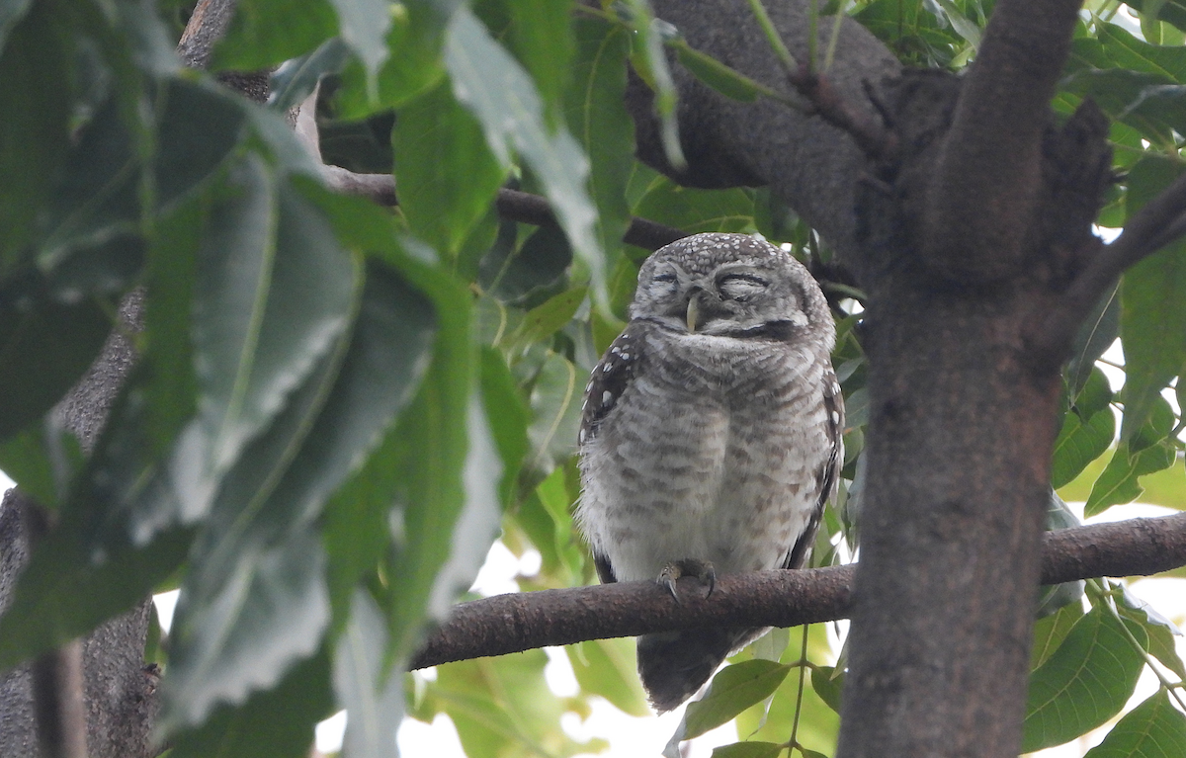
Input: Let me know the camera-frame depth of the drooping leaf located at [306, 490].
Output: 0.377 m
